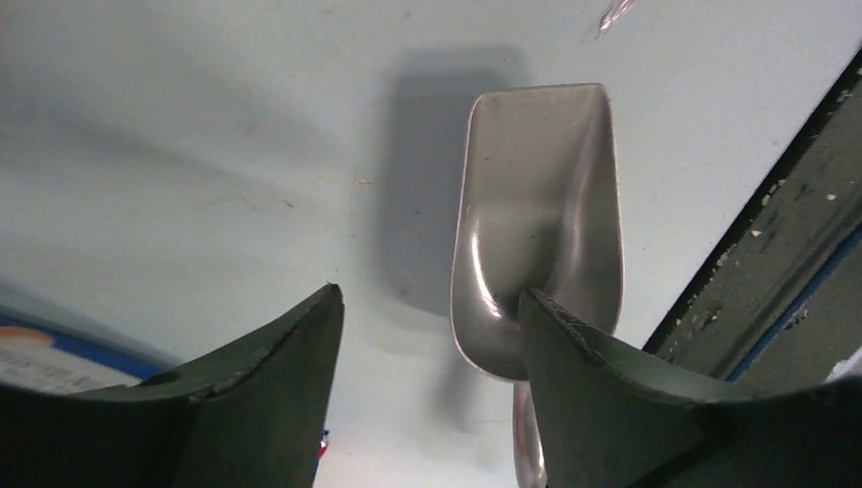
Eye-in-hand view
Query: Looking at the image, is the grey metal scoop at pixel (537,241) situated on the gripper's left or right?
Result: right
